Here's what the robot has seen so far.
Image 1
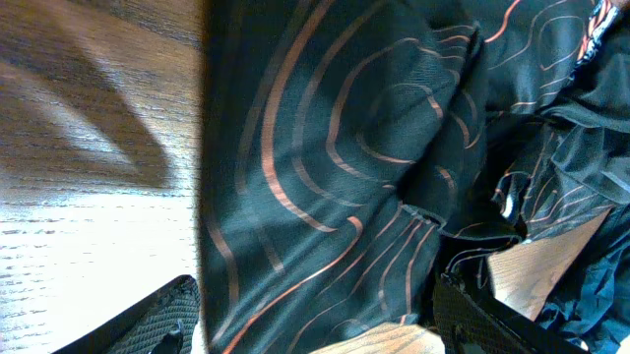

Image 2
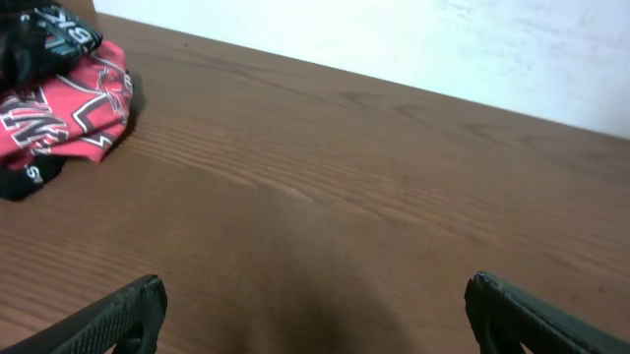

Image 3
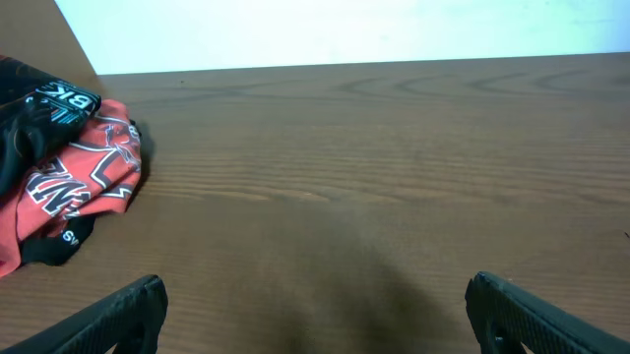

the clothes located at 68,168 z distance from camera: 13.0in
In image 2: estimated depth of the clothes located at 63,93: 12.4in
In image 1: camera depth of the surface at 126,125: 3.8in
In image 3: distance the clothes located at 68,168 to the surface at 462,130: 17.8in
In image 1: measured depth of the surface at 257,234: 5.0in
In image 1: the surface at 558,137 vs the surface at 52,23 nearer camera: the surface at 52,23
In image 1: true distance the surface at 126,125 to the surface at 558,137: 10.4in
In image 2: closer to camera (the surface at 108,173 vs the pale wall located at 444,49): the surface at 108,173
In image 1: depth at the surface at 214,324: 5.5in
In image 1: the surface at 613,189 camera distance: 11.6in
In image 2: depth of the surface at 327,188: 13.8in
